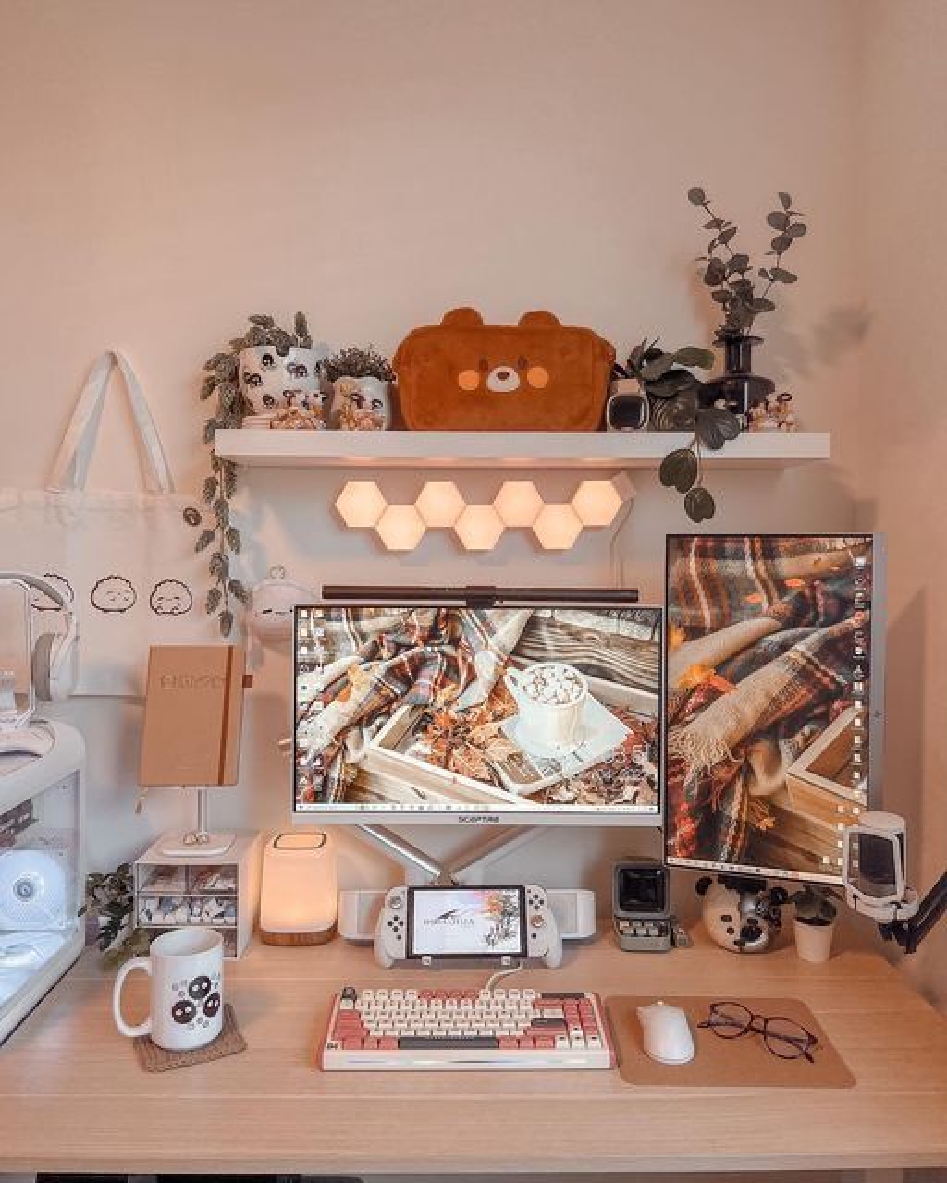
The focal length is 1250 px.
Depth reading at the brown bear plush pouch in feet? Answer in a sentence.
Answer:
It's roughly 5.9 ft from the lens.
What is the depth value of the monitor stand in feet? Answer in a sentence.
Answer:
The depth is 6.2 ft.
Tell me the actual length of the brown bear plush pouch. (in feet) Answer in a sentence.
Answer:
It comes to about 1.0 ft.
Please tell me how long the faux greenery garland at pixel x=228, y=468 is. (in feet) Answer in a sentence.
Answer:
My estimate is 1.6 ft.
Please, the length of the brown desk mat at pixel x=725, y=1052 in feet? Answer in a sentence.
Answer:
My estimate is 0.9 ft.
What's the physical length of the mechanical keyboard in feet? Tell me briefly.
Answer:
Maybe 1.1 ft.
